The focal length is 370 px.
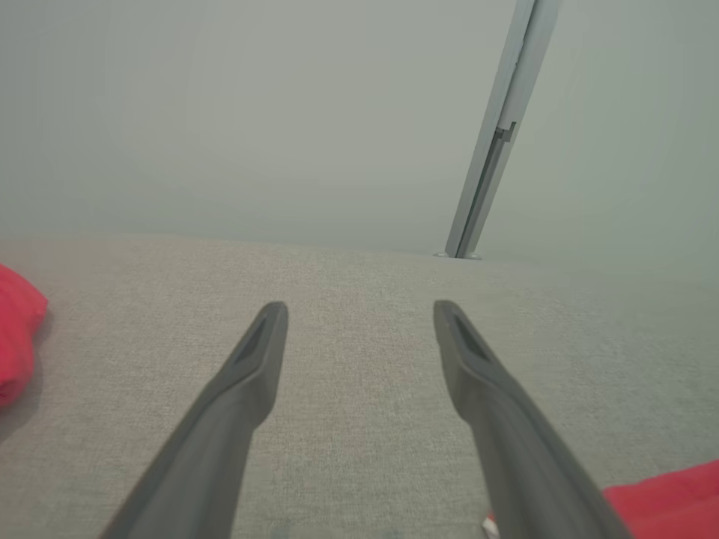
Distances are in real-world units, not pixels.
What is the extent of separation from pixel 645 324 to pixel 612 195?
484mm

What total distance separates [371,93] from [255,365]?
0.59m

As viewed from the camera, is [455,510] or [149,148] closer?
[455,510]

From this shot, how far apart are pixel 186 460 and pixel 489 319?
11.20 inches

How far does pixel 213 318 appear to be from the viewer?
0.864 ft

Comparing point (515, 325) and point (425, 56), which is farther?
point (425, 56)

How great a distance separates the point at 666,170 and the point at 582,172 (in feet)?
0.59

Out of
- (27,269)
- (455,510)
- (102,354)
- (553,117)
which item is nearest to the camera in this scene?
(455,510)

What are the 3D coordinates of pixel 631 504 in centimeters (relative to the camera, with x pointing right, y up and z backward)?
(12.8, -11.0, -15.9)

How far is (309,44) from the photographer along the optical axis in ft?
1.79

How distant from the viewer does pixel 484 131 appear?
63.7 centimetres

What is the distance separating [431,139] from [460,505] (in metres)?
0.58

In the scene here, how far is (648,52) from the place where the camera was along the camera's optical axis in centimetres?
59.7

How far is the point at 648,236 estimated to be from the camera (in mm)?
767

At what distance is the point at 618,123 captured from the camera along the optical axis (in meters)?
0.65

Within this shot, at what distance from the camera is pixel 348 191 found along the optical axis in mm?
654

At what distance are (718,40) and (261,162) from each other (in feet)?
2.64

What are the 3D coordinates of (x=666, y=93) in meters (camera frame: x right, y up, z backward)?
(0.546, 0.315, -0.629)

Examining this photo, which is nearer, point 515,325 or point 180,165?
point 515,325

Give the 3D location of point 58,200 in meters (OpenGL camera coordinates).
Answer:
(-0.490, 0.113, -0.595)

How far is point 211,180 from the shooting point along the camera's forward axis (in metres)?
0.62

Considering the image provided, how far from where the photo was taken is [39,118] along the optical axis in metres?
0.54

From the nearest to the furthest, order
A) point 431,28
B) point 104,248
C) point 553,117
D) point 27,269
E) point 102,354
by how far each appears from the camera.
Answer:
point 102,354
point 27,269
point 104,248
point 431,28
point 553,117
